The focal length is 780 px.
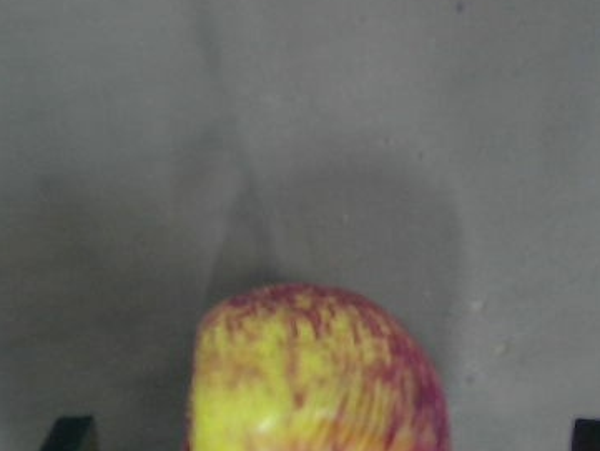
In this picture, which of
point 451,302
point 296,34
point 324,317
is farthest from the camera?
point 451,302

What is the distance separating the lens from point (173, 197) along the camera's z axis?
0.219 meters

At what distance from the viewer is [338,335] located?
169 mm

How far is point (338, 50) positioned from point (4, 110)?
93 mm

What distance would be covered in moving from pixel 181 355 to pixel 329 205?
6.3cm

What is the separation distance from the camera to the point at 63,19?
203 millimetres

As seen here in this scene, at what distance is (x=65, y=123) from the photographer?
21.1 centimetres

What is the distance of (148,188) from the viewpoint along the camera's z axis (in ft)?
0.715

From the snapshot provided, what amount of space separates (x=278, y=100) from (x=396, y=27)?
0.038 meters

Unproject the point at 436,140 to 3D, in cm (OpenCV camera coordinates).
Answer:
(3.8, -2.4, 22.0)

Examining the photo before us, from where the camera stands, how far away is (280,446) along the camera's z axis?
0.168 m

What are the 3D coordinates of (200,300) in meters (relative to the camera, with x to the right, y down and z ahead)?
(-0.029, 0.022, 0.228)

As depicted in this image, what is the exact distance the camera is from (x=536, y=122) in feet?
0.723

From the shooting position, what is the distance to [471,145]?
8.70 inches

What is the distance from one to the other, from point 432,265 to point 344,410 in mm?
73

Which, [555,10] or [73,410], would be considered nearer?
[555,10]

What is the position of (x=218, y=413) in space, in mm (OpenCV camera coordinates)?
(-18, 42, 174)

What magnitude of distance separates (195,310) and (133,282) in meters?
0.020

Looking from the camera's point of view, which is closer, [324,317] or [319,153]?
[324,317]

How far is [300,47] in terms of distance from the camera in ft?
0.688

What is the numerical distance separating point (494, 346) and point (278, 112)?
97 millimetres

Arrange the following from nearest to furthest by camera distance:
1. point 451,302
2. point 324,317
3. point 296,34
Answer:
point 324,317 → point 296,34 → point 451,302
